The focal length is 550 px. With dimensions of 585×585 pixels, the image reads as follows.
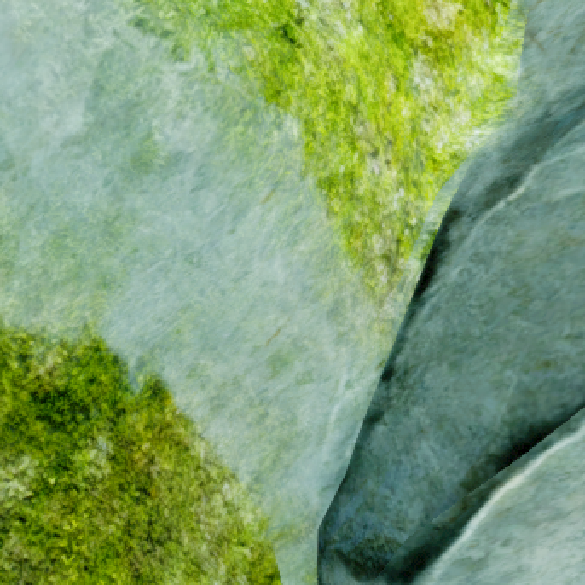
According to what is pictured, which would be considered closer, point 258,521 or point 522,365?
point 522,365

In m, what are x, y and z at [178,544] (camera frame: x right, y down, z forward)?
(-0.28, 0.62, 1.28)

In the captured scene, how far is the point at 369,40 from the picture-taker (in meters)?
1.54

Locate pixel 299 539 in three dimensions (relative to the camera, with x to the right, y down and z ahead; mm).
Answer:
(11, 715, 1548)

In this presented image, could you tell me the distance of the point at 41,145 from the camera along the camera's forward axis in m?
1.01

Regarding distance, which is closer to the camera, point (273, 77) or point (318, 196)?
point (273, 77)

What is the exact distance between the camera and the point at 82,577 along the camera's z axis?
3.43ft

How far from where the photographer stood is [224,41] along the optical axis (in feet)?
3.71

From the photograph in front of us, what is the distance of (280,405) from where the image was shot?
1492mm

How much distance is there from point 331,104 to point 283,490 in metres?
1.04

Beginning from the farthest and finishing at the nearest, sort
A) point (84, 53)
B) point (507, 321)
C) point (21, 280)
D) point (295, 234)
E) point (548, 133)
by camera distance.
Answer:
point (548, 133)
point (507, 321)
point (295, 234)
point (21, 280)
point (84, 53)

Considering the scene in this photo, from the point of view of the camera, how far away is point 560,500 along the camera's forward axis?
127 cm

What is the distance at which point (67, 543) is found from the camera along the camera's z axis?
1.04 metres

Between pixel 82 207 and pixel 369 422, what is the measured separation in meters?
0.95

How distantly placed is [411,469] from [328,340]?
379mm

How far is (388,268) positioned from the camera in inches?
61.7

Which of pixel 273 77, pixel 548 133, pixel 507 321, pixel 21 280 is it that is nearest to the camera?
pixel 21 280

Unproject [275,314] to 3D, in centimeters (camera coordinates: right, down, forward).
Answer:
(-5, 6, 137)

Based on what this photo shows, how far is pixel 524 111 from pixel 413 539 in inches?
54.5

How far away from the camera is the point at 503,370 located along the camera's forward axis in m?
1.37

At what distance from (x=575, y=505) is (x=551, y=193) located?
786 millimetres

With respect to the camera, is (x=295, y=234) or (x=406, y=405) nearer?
(x=295, y=234)

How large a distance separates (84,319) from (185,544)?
24.3 inches
